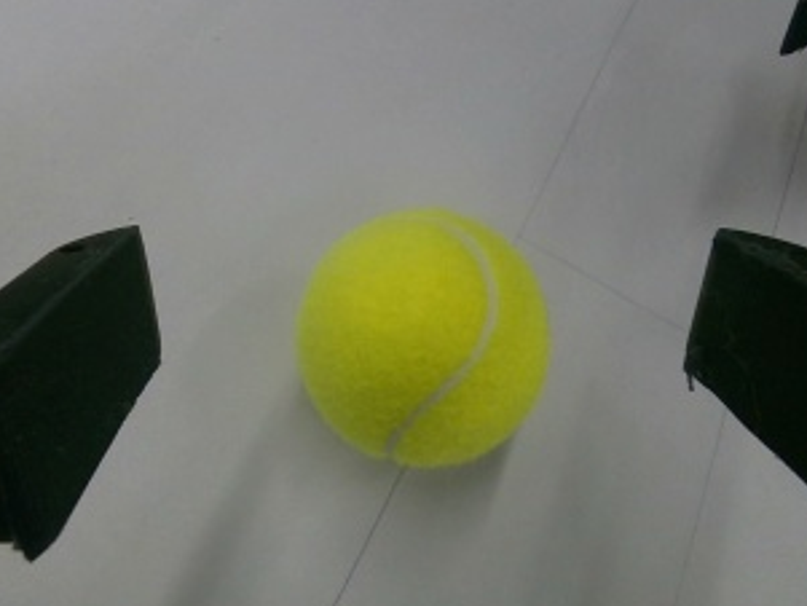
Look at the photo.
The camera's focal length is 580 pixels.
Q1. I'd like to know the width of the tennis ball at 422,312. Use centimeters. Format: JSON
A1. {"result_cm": 5.9}

